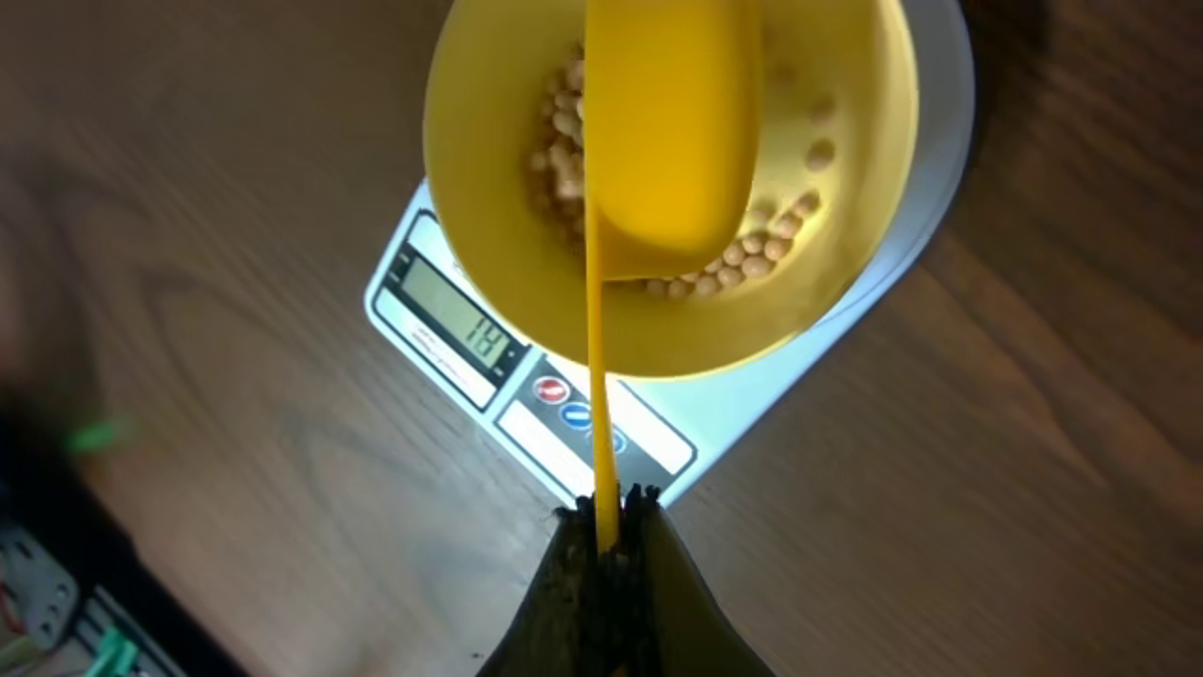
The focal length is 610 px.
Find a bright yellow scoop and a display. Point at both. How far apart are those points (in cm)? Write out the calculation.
Bright yellow scoop: pixel (687, 204), depth ≈ 12.0 cm
Display: pixel (433, 292), depth ≈ 24.5 cm
Offset in the image plane ≈ 8.4 cm
Depth offset = 24.5 − 12.0 = 12.5 cm
Distance = √(offset in the image plane² + depth offset²) = √(8.4² + 12.5²) = 15.1 cm
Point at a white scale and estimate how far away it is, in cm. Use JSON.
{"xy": [519, 388], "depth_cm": 24.2}
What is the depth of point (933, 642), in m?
0.228
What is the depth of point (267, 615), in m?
0.341
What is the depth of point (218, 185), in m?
0.293
